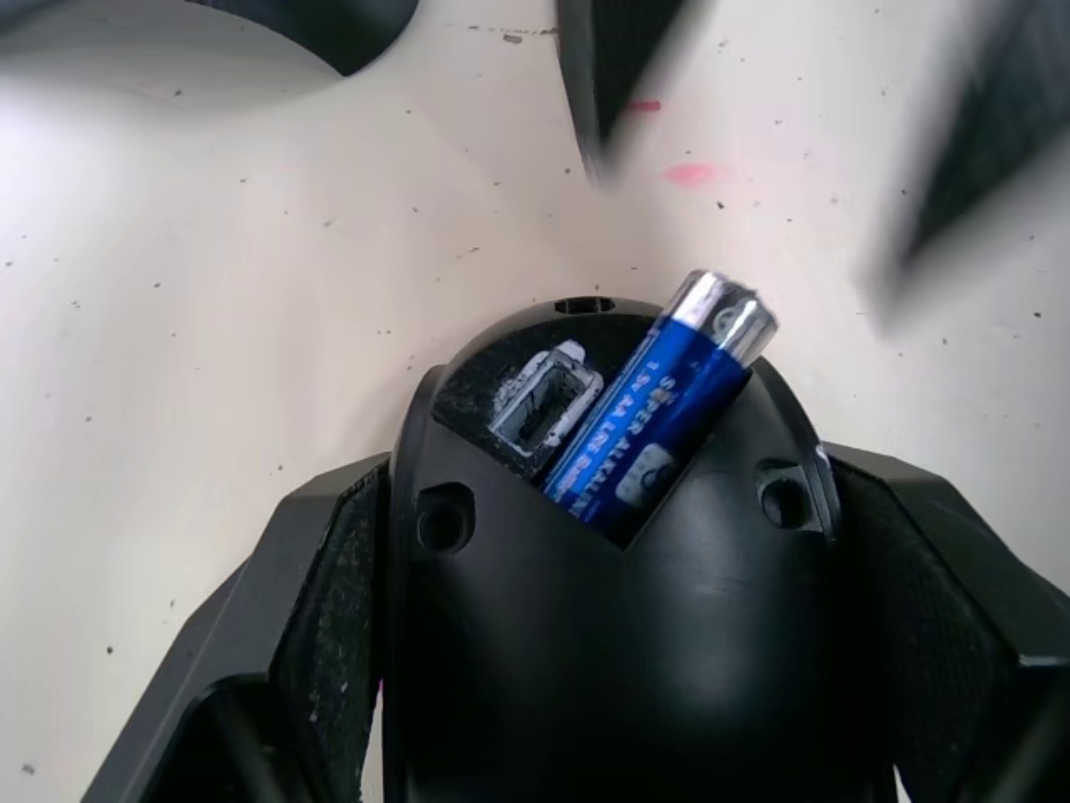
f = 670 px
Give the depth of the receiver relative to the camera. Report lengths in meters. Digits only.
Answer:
0.083
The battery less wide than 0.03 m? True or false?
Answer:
True
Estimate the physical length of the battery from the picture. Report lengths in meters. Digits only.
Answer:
0.036
